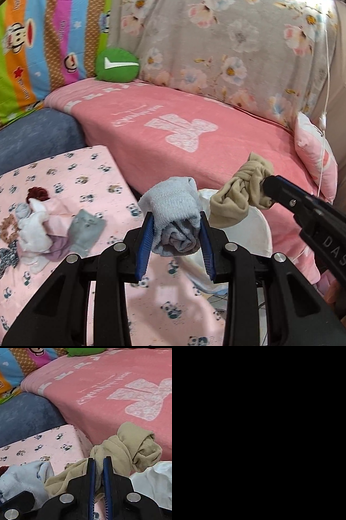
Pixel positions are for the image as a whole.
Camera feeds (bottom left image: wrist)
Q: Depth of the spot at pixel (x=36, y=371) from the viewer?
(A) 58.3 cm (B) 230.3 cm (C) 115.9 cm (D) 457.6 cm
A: C
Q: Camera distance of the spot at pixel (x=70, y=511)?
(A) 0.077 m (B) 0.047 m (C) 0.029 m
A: A
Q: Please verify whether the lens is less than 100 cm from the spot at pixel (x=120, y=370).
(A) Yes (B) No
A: A
